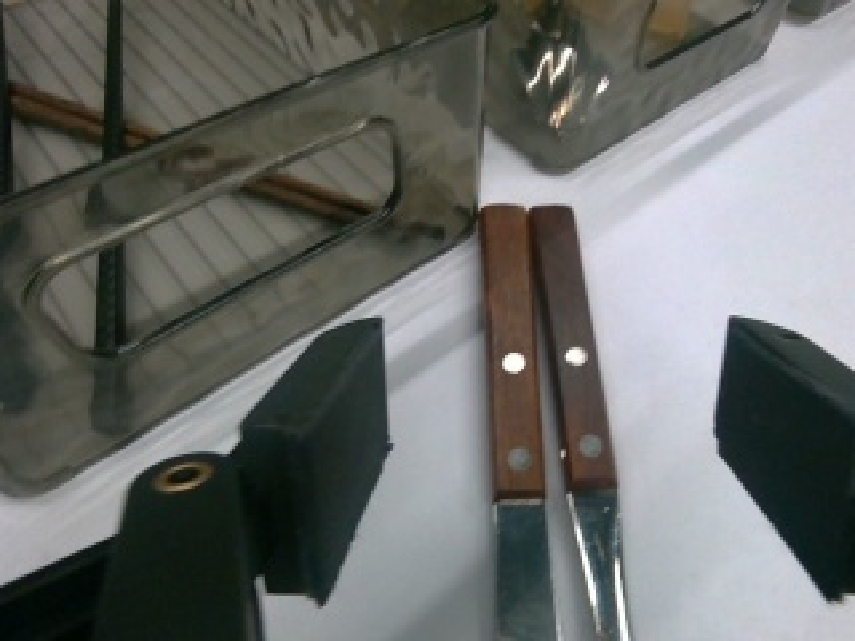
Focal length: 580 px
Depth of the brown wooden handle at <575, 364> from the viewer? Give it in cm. About 16 centimeters.
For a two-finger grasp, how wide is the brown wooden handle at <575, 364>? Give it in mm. About 13 millimeters.
